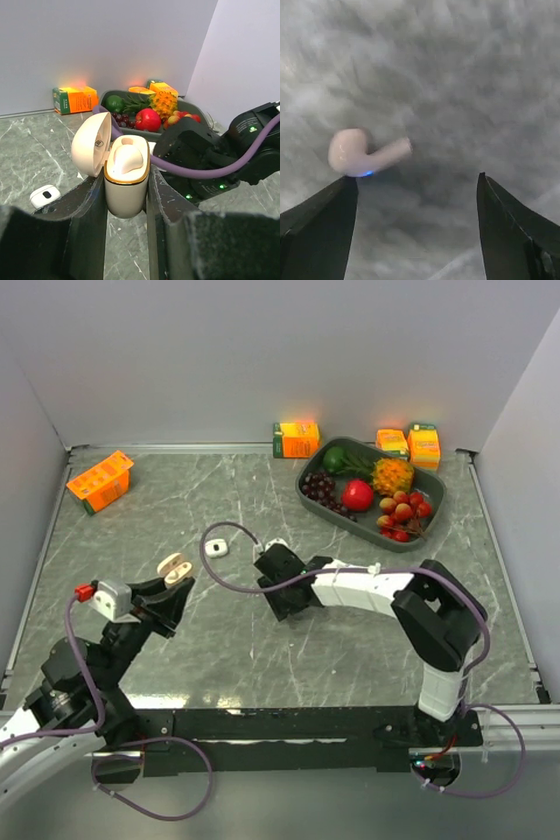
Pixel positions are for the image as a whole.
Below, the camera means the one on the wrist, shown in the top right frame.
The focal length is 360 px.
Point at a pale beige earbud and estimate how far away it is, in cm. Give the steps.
Location: (362, 152)
Endpoints: (328, 148), (400, 160)
Span in pixels = sqrt((400 - 328)^2 + (160 - 148)^2) = 73 px
Actual span: about 3.0 cm
Depth = focal length * actual span / span in pixels = 360 * 3.0 / 73 = 14.8 cm
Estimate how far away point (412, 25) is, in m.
0.13
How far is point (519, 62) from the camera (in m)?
0.14
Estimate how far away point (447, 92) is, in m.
0.14
